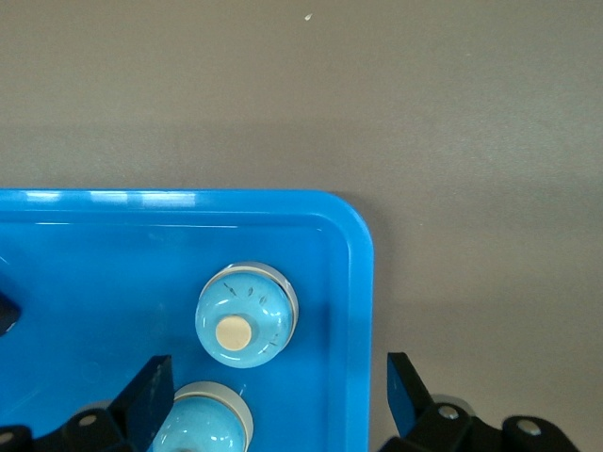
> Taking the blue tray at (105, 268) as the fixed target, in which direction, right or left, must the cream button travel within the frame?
left
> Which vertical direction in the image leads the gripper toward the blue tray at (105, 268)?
up
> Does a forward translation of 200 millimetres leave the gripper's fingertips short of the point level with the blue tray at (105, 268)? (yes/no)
no
